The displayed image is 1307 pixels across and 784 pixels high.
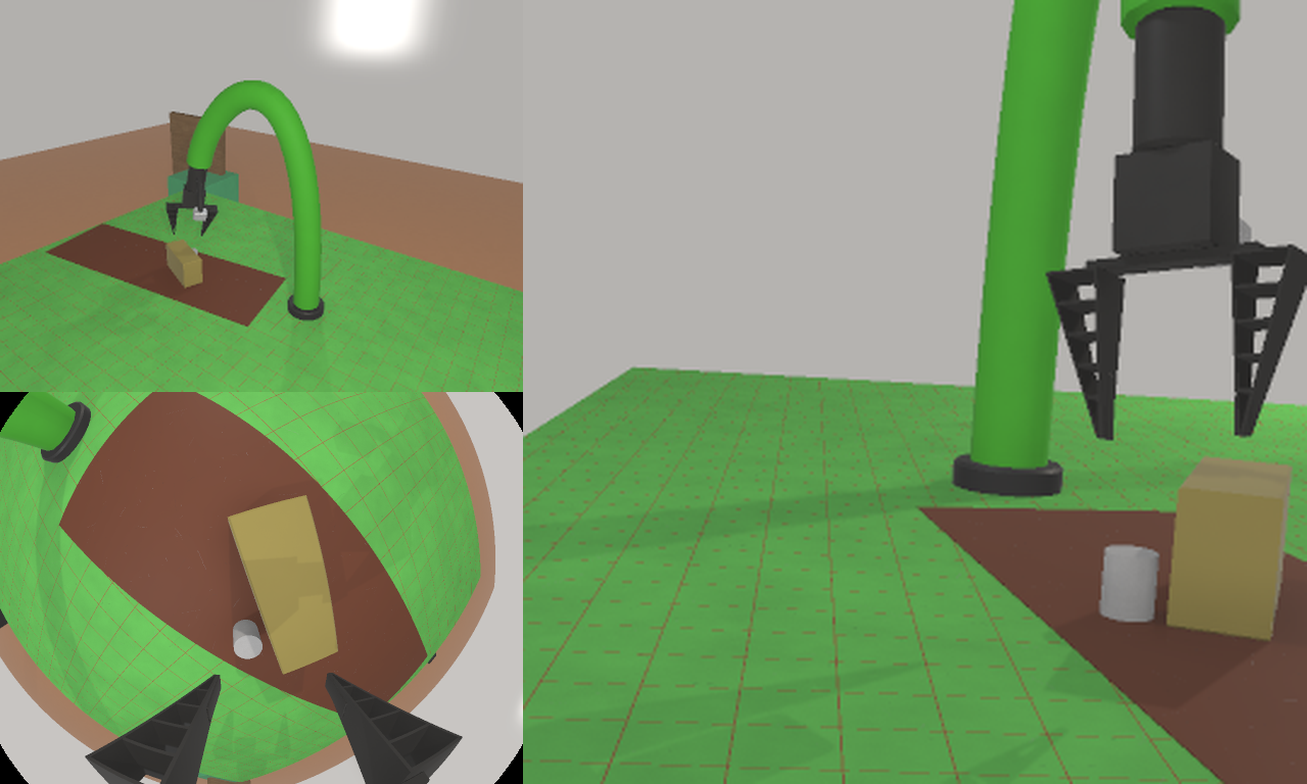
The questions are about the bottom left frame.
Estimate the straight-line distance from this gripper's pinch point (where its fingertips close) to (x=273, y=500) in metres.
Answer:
0.161

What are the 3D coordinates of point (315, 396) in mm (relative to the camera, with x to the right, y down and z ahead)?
(65, -233, 139)

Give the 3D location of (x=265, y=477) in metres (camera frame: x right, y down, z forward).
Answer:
(0.004, -0.109, 0.165)

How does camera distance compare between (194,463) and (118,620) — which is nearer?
(194,463)

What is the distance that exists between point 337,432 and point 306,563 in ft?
0.595

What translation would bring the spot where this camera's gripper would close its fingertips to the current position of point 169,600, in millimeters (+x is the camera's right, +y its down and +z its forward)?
(-107, -51, 68)

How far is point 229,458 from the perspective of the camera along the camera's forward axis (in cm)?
15.4

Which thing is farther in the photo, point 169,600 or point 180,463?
point 169,600

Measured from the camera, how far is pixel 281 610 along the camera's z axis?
0.127 meters

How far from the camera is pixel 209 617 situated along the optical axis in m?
0.197

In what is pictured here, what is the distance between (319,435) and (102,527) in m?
0.261

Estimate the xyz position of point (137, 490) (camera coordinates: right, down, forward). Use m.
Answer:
(-0.126, -0.099, 0.146)

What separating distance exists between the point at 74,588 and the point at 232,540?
21.8 cm

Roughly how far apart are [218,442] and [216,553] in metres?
0.116

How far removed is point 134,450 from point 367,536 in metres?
0.285

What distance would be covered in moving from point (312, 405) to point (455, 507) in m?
0.347

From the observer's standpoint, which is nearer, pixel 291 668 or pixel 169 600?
pixel 291 668

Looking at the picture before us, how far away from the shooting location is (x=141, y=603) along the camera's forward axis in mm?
181

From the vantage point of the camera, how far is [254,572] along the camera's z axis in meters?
0.117

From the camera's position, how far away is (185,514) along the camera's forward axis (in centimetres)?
16.4

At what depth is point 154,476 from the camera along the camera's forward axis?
0.478 ft

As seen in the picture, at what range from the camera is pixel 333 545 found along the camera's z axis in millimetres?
197

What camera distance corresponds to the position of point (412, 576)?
0.232 metres
